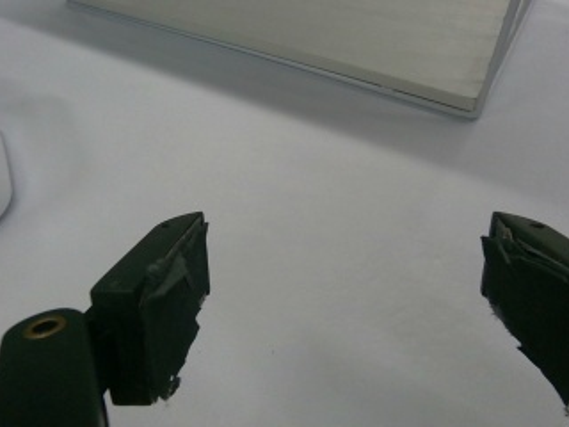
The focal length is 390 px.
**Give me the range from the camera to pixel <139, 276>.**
Roughly 2.8 inches.

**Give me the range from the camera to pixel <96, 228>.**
Roughly 8.9 inches.

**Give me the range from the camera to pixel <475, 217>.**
Roughly 7.6 inches.

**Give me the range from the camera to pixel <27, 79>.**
Roughly 12.6 inches.

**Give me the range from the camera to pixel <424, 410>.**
Roughly 6.0 inches.

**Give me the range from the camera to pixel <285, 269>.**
Roughly 7.7 inches.

